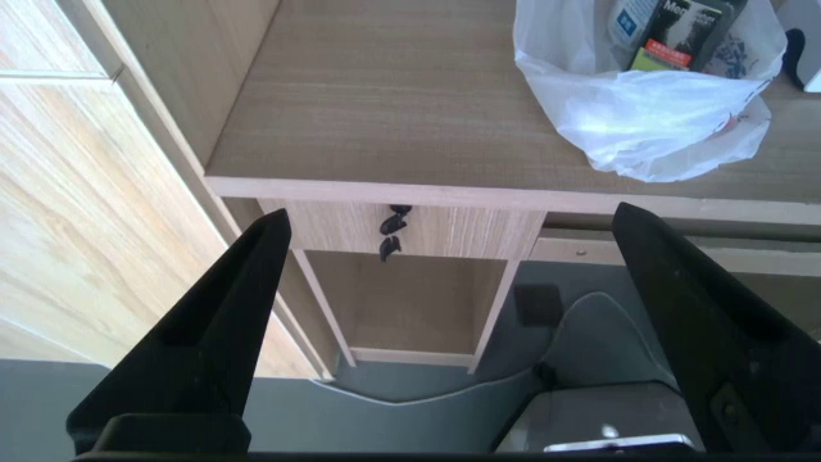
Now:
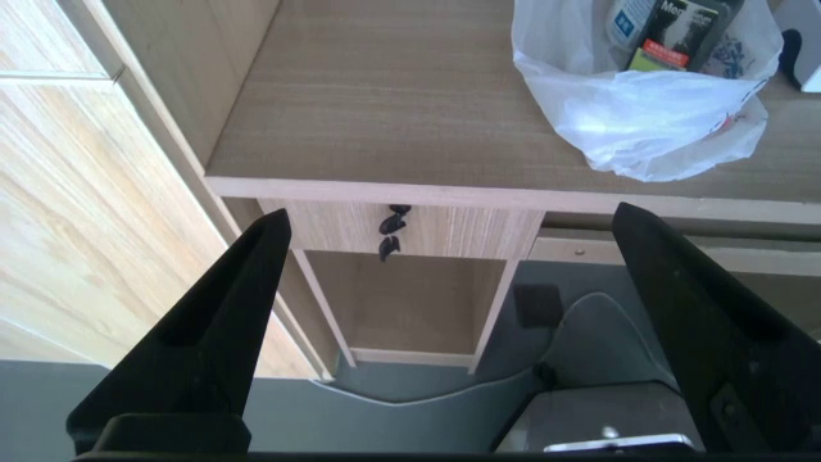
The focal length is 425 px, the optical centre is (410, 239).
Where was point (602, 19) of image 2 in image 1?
[604, 19]
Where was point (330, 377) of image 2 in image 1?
[330, 377]
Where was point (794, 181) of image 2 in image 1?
[797, 182]
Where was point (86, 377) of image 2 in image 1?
[86, 377]
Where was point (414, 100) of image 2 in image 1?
[415, 100]
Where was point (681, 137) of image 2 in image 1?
[684, 138]
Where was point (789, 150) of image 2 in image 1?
[792, 151]
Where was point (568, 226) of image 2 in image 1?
[569, 226]
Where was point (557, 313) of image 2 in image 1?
[557, 313]
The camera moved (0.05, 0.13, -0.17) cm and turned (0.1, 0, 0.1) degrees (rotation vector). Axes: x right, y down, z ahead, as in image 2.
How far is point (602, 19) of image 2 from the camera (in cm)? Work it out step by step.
In image 1: (604, 19)
Lens distortion: small
Corrected for the turn = (604, 19) rotated by (-0.1, 0, -0.1) degrees = (603, 20)
Parallax in x = 603 − 602 = 1 px, too small to triangulate
Depth by eye ≈ 50.5 cm
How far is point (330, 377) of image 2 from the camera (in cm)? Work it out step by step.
In image 1: (330, 377)
Lens distortion: small
Corrected for the turn = (330, 377) rotated by (-0.1, 0, -0.1) degrees = (330, 378)
Parallax in y = 378 − 377 = 1 px, too small to triangulate
Depth by eye ≈ 94.4 cm
